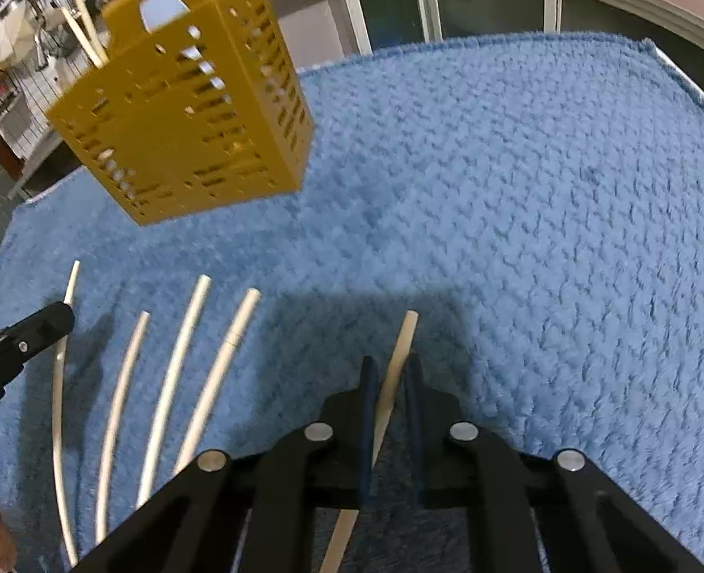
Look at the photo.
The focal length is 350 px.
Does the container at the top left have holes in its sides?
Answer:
Yes, its sides are covered in rows of small openings.
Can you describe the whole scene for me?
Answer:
Several light wooden sticks that look like chopsticks lie on a blue, textured cloth, and a black two-fingered gripper reaches in around one of them. A mustard-yellow container with slotted sides stands at the upper left with a couple of sticks in it. Part of another dark gripper or tool is visible at the left edge, and some household clutter shows in the background.
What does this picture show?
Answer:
A dark gripper is positioned around a thin wooden stick on a blue textured cloth, with more sticks lying to the left and a mustard-yellow perforated holder behind them.
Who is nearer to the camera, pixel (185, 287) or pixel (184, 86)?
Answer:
Pixel (184, 86)
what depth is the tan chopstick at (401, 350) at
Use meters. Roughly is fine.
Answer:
About 0.13 metres
